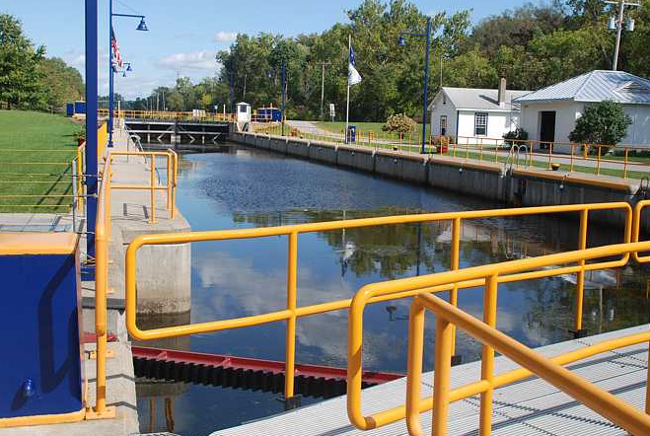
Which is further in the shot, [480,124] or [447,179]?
[480,124]

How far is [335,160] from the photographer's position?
47379mm

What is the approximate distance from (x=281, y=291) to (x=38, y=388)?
8736 millimetres

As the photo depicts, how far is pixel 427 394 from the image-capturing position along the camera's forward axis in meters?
4.78

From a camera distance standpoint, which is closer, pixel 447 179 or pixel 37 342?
pixel 37 342

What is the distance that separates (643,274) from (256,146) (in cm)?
5458

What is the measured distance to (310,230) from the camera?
5.33 m

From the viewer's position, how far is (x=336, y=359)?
30.1ft

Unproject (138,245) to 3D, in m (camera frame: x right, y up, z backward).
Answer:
(-1.06, -0.15, -4.04)

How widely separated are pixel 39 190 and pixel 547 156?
85.2 ft

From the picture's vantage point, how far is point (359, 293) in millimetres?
3188

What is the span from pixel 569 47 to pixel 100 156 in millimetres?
47744

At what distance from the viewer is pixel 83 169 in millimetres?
16176

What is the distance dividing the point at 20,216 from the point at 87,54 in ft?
14.3

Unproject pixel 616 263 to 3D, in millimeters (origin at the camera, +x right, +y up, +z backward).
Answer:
(2870, -450, -6937)

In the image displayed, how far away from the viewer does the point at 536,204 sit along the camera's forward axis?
25885mm

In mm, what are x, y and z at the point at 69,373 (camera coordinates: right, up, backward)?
(-1483, -901, -4150)

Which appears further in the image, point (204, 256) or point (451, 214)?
point (204, 256)

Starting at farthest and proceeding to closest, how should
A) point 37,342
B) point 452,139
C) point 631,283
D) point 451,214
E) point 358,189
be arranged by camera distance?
point 452,139 > point 358,189 > point 631,283 > point 451,214 > point 37,342

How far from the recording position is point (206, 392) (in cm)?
769

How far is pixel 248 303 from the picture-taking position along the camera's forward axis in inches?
469

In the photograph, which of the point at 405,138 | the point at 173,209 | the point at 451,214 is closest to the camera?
the point at 451,214

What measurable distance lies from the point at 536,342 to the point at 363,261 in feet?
19.5
